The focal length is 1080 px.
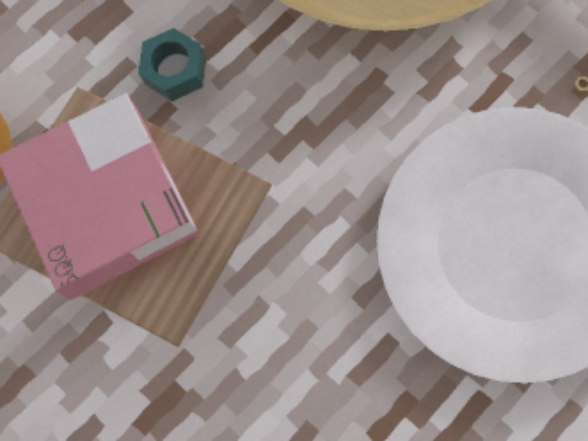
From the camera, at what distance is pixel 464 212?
67.7cm

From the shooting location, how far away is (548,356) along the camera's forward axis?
63.9 cm

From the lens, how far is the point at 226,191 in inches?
24.21

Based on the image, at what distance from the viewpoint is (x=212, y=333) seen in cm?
67.9
